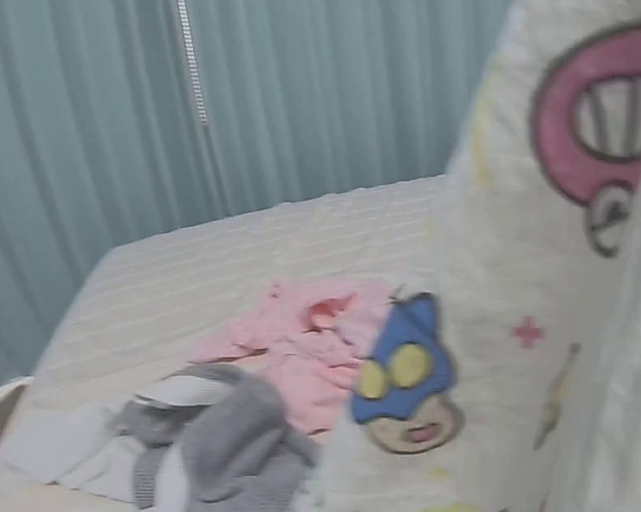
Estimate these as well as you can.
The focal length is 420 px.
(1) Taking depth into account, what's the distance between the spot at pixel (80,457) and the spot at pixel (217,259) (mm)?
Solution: 537mm
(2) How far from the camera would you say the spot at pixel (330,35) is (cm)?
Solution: 133.6cm
